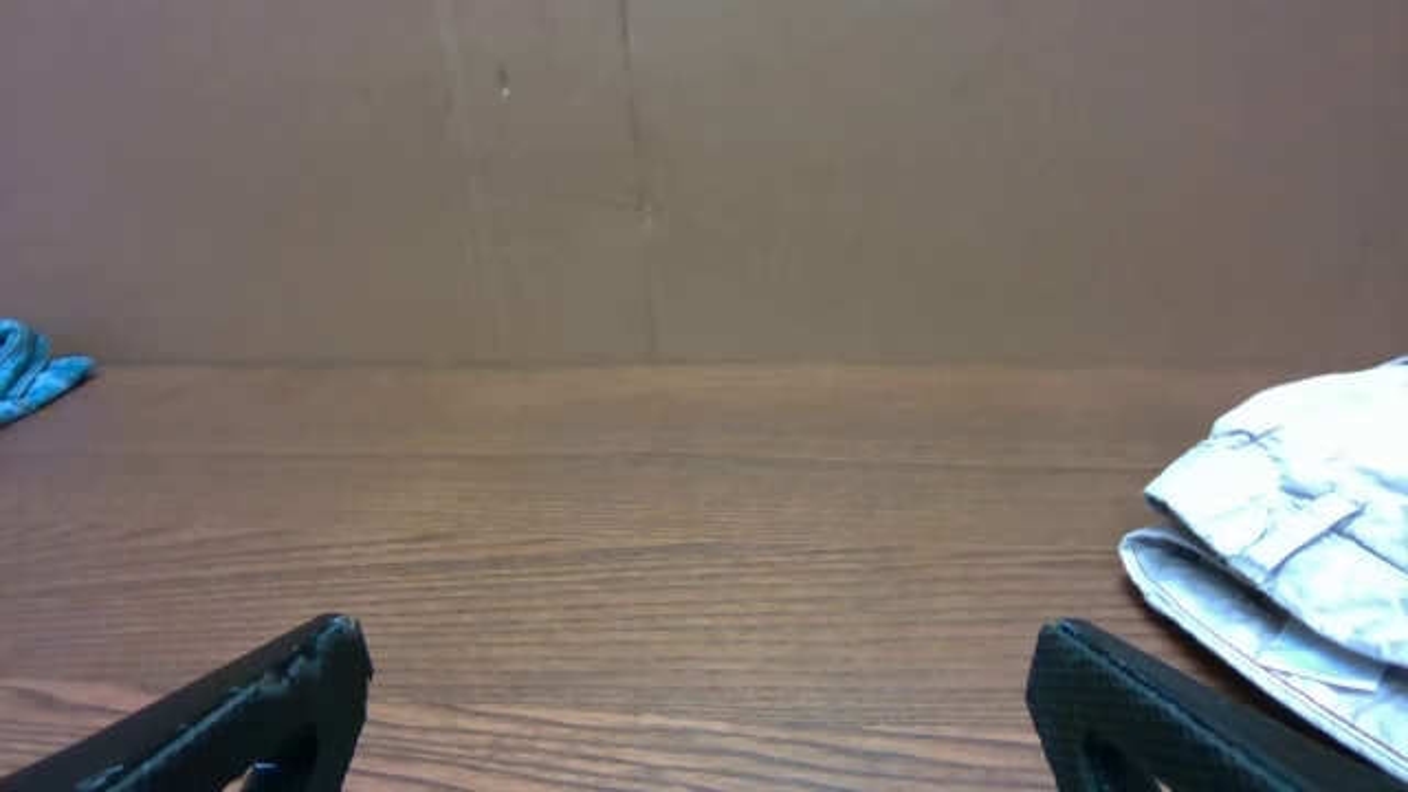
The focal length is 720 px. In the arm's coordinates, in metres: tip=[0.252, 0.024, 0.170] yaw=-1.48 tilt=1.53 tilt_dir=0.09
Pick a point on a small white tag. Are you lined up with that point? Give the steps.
Small white tag: pixel (1303, 652)
Spot straight below the gripper: below the picture
Error right in the picture ≈ 0.230 m
Error up in the picture ≈ 0.135 m
Picture right, in the arm's axes = (cos(yaw), sin(yaw)) = (cos(-1.48), sin(-1.48)) = (0.091, -0.996)
Picture up, in the arm's axes = (-sin(yaw), cos(yaw)) = (0.996, 0.091)
Move = error right * picture right + error up * picture up = 0.230 * (0.091, -0.996) + 0.135 * (0.996, 0.091) = (0.155, -0.217) m
Goal = tip + move = (0.252, 0.024) + (0.155, -0.217) = (0.407, -0.193) m
Distance to move = sqrt(0.155^2 + (-0.217)^2) = 0.267 m
Lined up (within 0.02 m)? 0.267 >= 0.02, so no
